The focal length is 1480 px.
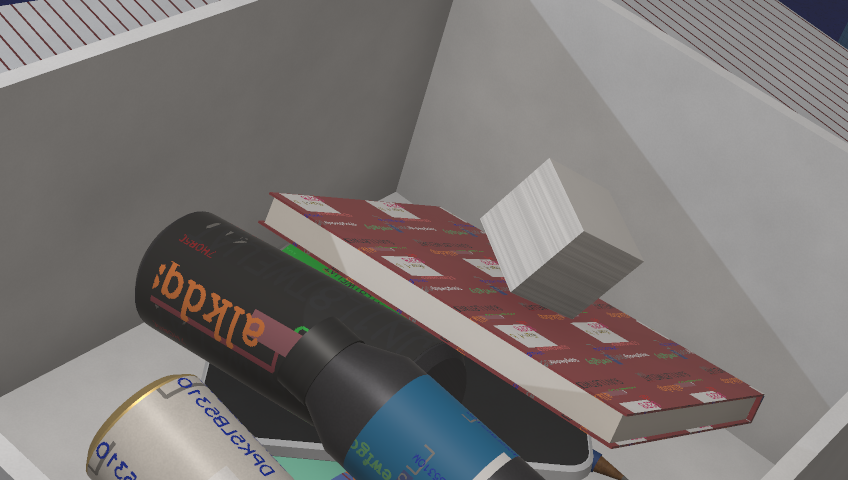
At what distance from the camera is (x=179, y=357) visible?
0.68m

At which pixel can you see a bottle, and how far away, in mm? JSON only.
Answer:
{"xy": [390, 413], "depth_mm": 482}

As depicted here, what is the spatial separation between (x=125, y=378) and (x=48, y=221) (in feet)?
0.33

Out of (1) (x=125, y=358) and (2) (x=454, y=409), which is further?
(1) (x=125, y=358)

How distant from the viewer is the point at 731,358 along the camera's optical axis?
28.39 inches

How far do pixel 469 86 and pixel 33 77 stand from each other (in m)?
0.28

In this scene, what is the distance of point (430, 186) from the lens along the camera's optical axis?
80.7cm

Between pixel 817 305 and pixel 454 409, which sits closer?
pixel 454 409

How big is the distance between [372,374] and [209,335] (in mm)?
105

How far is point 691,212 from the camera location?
0.70m

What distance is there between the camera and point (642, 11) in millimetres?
1080

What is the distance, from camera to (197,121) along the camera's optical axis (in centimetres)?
63.4

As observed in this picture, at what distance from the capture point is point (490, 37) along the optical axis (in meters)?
0.74

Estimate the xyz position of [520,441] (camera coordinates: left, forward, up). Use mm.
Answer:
(-38, 578, -79)

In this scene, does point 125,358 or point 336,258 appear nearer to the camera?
point 336,258

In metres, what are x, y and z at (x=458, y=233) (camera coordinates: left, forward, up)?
(-0.015, 0.657, 0.003)

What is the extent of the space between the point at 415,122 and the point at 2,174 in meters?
0.29

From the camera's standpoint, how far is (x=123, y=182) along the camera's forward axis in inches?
24.30
